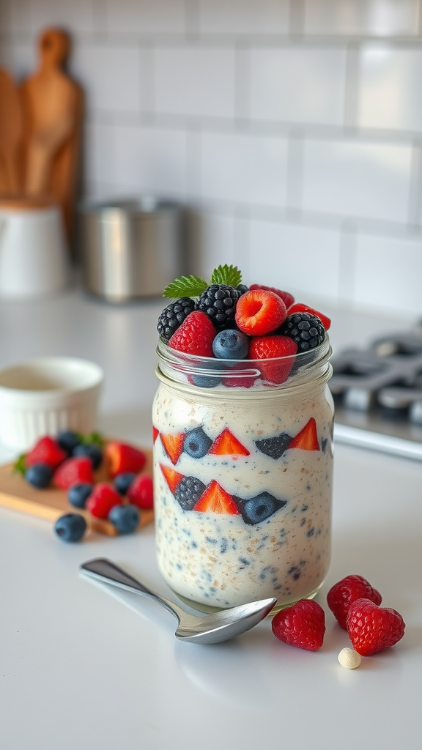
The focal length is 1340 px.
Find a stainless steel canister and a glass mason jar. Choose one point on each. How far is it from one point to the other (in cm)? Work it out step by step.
Stainless steel canister: pixel (130, 247), depth ≈ 125.7 cm
Glass mason jar: pixel (242, 477), depth ≈ 63.8 cm
Gap in the image plane ≈ 19.1 cm
Depth gap = 125.7 − 63.8 = 61.9 cm
Distance = √(gap in the image plane² + depth gap²) = √(19.1² + 61.9²) = 64.8 cm
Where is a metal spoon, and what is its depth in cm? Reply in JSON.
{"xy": [185, 620], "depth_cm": 65.9}
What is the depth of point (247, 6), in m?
1.193
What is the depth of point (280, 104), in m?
1.210
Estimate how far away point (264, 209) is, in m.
1.266
